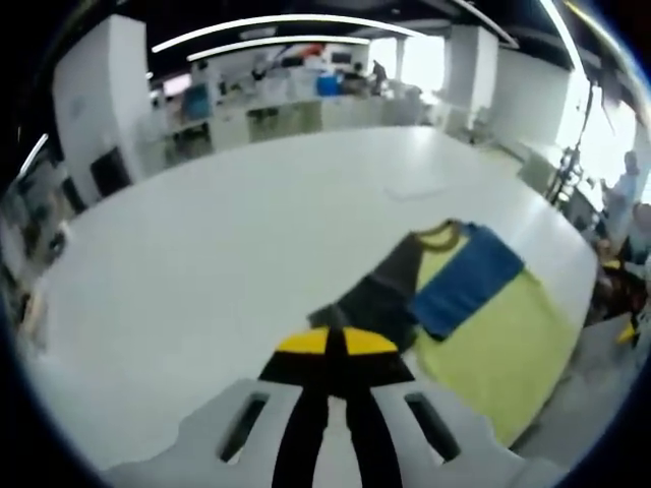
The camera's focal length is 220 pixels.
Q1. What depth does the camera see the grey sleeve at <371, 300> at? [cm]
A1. 32.0 centimeters from the camera.

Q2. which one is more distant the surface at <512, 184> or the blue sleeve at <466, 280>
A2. The farther one is the surface at <512, 184>.

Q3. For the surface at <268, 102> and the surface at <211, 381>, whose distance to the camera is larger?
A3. It would be the surface at <268, 102>.

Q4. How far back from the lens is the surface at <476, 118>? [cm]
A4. About 277.0 centimeters.

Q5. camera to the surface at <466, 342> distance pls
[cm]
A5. It's roughly 25.7 centimeters from the lens.

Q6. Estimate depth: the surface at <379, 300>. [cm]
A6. About 31.9 centimeters.

